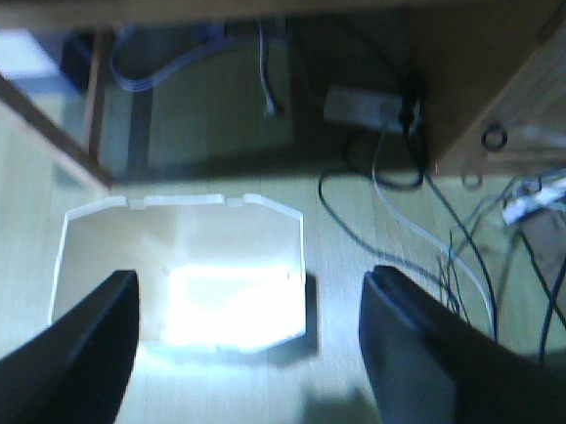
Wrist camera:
To get my fingers lined up with the dark monitor at 441,378, which way and how far do I move sideways? (in millimeters)
right: 28 millimeters

Give the depth of the dark monitor at 441,378 relative to the camera. (in millimeters)
76 millimeters

